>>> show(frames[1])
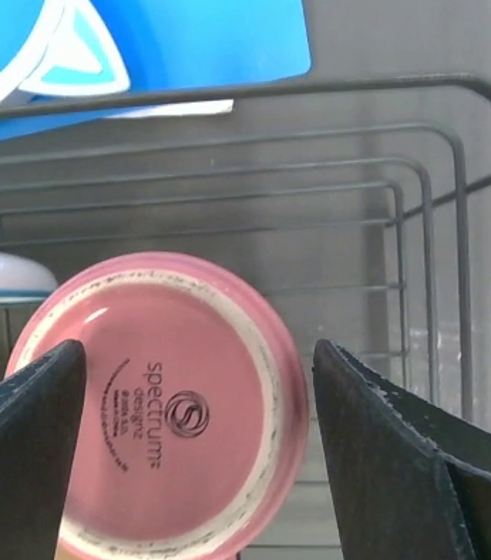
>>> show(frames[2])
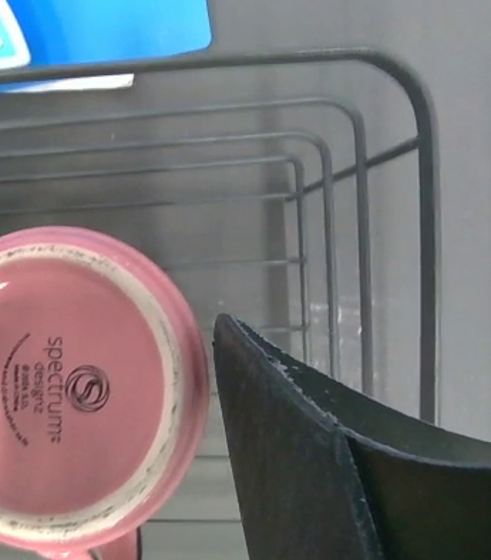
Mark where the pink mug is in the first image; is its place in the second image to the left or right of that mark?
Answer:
left
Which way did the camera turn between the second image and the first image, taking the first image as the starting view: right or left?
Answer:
right
